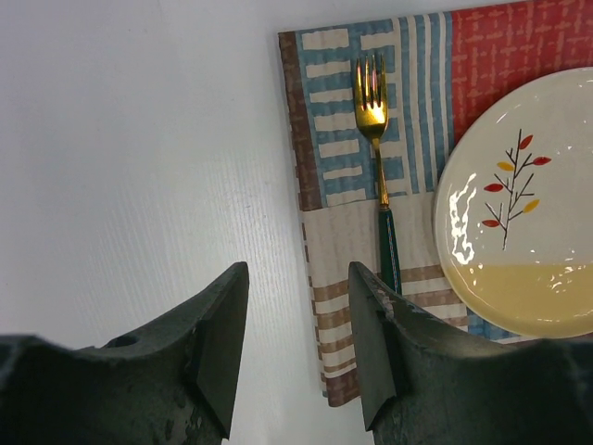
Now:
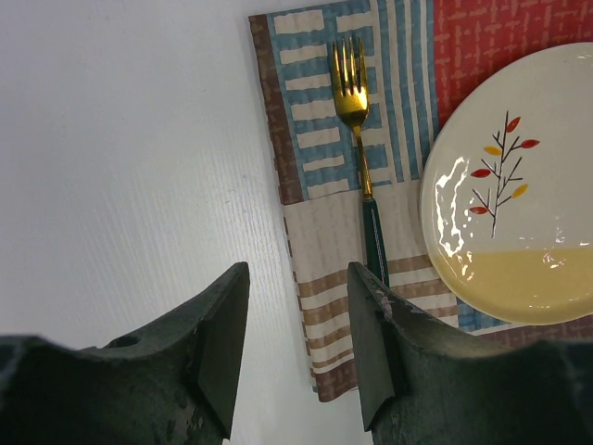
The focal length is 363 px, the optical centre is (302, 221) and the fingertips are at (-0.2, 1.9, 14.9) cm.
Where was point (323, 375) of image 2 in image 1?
[334, 379]
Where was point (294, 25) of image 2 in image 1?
[320, 42]
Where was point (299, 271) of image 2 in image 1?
[315, 276]
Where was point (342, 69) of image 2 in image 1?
[364, 85]
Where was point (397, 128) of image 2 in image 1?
[414, 142]
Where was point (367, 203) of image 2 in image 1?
[383, 213]
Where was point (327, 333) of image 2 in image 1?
[339, 338]
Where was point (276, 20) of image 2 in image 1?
[304, 37]
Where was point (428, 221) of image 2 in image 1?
[441, 232]
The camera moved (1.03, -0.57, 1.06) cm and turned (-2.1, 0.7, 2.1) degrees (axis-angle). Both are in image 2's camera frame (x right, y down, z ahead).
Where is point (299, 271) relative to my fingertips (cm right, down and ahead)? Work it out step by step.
In image 1: (315, 276)
Lens distortion: small
With the camera's turn undone = (315, 276) rotated by (2.1, -0.7, -2.1) degrees = (312, 262)
Shift in x = 312 - 299 = 13 px
Pixels from centre = 312 - 302 = 10 px
Depth = (focal length * move right - pixels from centre * move ahead) / shift = (363 * 1.03 - 10 * 1.06) / 13 = (373.89 - 10.6) / 13 = 363.29 / 13 = 27.9 cm
Right of the camera = (x - centre x) * depth / focal length = (299 - 302) * 27.9 / 363 = -0.2 cm
Down from the camera = (y - centre y) * depth / focal length = (271 - 221) * 27.9 / 363 = 3.8 cm
From the fingertips = (right, down, depth) - fingertips = (-0.2, 3.8, 27.9) - (-0.2, 1.9, 14.9) = (0.0, 1.9, 13.0) cm
Between the fingers? no
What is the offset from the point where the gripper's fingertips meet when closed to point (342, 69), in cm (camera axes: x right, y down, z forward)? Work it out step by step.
In image 1: (364, 85)
Lens distortion: small
With the camera's turn undone = (364, 85) rotated by (2.1, -0.7, -2.1) degrees = (355, 68)
Shift in x = 355 - 342 = 13 px
Pixels from centre = 355 - 302 = 53 px
Depth = (focal length * move right - pixels from centre * move ahead) / shift = (363 * 1.03 - 53 * 1.06) / 13 = (373.89 - 56.18) / 13 = 317.71 / 13 = 24.4 cm
Right of the camera = (x - centre x) * depth / focal length = (342 - 302) * 24.4 / 363 = 2.7 cm
Down from the camera = (y - centre y) * depth / focal length = (69 - 221) * 24.4 / 363 = -10.2 cm
From the fingertips = (right, down, depth) - fingertips = (2.7, -10.2, 24.4) - (-0.2, 1.9, 14.9) = (2.9, -12.1, 9.5) cm
Between the fingers? no
